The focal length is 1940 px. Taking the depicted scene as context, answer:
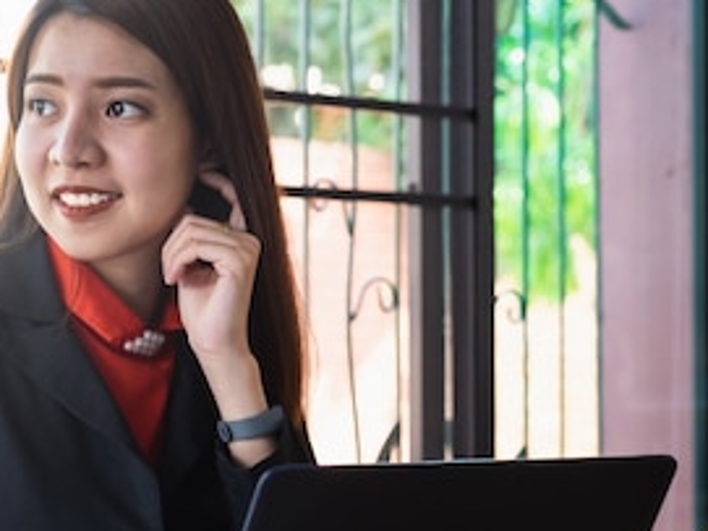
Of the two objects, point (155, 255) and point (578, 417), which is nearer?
point (155, 255)

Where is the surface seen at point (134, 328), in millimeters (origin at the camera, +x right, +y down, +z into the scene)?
(-216, 62, 1904)

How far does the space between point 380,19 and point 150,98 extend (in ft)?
6.44

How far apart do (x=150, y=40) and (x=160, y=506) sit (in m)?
0.47

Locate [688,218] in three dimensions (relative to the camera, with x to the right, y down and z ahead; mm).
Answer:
(763, -107, 4451)

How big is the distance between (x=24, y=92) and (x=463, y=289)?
79.2 inches

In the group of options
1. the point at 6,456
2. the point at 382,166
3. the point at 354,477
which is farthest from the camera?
the point at 382,166

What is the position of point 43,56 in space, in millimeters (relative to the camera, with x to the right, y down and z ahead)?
(-310, -208, 1938)

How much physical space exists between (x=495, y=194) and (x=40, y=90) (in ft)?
6.93

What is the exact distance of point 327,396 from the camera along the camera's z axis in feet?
12.1

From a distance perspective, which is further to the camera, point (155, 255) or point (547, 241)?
point (547, 241)

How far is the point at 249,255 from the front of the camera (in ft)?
6.35

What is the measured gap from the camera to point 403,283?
3822 mm

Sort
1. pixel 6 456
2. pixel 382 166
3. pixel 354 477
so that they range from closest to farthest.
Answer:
1. pixel 354 477
2. pixel 6 456
3. pixel 382 166

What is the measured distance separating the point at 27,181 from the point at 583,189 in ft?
8.04

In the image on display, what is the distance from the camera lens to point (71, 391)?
1818 millimetres

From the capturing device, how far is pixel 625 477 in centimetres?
146

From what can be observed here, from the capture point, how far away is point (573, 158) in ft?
13.8

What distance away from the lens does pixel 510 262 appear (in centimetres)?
403

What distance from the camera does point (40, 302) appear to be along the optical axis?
73.3 inches

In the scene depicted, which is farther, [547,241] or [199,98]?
[547,241]

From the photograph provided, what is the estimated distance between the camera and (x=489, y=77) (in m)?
3.91

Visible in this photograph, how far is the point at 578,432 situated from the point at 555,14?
2.93ft
